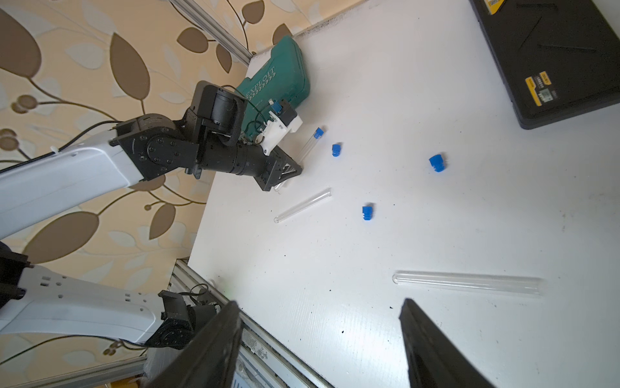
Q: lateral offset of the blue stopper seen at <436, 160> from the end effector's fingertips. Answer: 0.171 m to the right
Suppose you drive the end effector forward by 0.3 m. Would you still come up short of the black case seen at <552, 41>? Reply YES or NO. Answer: NO
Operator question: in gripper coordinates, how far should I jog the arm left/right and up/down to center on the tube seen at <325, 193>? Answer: 0.019 m to the right, 0.106 m down
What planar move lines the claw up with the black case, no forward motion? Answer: 0.278 m to the right, 0.120 m up
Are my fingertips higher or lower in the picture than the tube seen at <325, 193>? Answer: lower
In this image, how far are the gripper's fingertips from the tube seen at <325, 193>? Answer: 0.332 m
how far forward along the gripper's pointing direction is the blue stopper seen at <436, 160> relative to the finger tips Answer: 0.235 m
